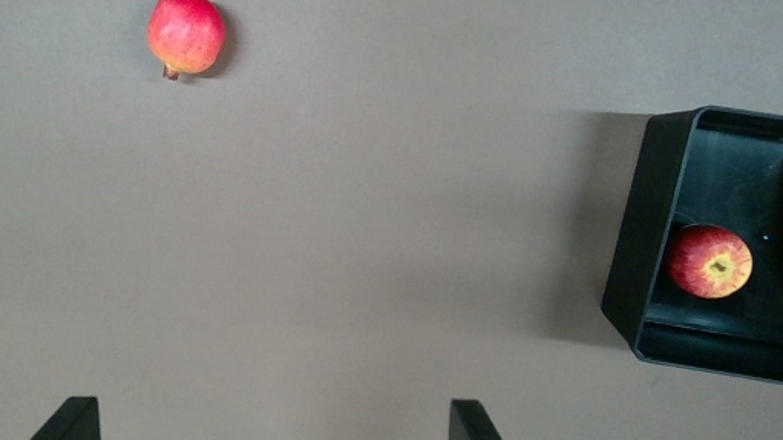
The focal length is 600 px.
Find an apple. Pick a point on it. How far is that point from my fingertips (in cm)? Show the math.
Where the fingertips would meet: pixel (274, 430), depth ~ 16.4 cm
Apple: pixel (710, 262), depth ~ 57.3 cm
Ahead = object depth - fingertip depth = 57.3 - 16.4 = 40.9 cm
Right of the fingertips ~ 39.8 cm
Down from the fingertips ~ -0.7 cm
Straight-line distance = sqrt(ahead**2 + right**2 + down**2) = sqrt(40.9**2 + 39.8**2 + (-0.7)**2) = 57.1 cm
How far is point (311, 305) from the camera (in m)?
0.677
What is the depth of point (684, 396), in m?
0.665
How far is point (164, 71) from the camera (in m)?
0.610
